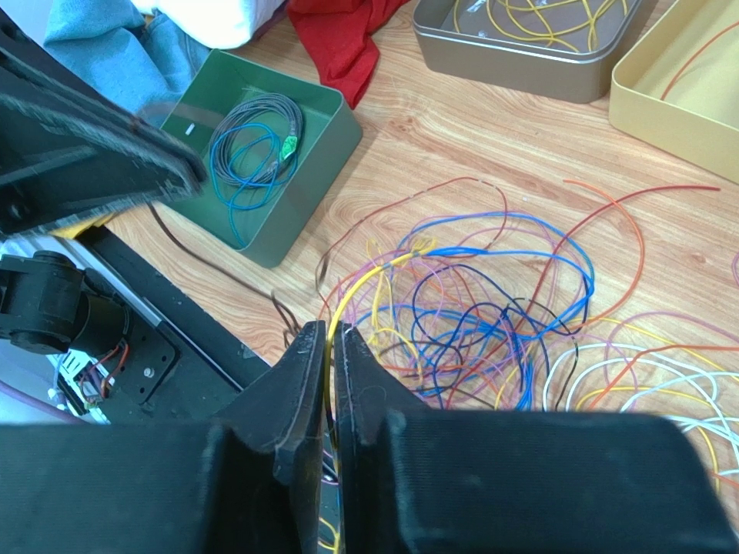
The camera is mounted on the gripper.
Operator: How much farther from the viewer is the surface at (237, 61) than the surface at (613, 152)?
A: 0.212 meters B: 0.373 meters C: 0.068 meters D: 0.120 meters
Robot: D: 0.120 meters
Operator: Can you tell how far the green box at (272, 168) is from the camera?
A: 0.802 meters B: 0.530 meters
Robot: B: 0.530 meters
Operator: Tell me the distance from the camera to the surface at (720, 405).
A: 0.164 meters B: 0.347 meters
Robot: B: 0.347 meters
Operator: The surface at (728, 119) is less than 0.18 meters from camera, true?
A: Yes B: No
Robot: B: No
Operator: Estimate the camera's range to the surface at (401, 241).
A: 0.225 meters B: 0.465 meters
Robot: B: 0.465 meters
